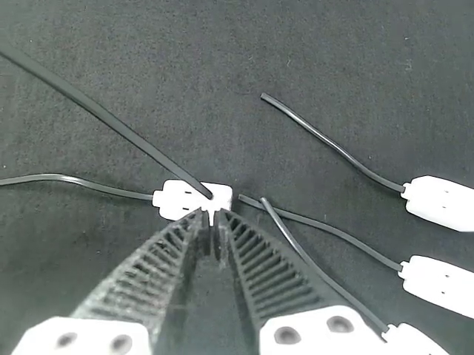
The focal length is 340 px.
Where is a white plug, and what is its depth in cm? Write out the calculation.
Location: (443, 203)
Edge pixels: (434, 222), (447, 180)
Span in the image = √((447 − 434)² + (222 − 180)²) = 44 px
Real span ≈ 3.2 cm
Depth = focal length × real span / span in the image = 340 × 3.2 / 44 = 24.7 cm
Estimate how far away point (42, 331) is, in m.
0.08
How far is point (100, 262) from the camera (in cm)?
24.9
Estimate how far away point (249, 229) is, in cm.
11.9
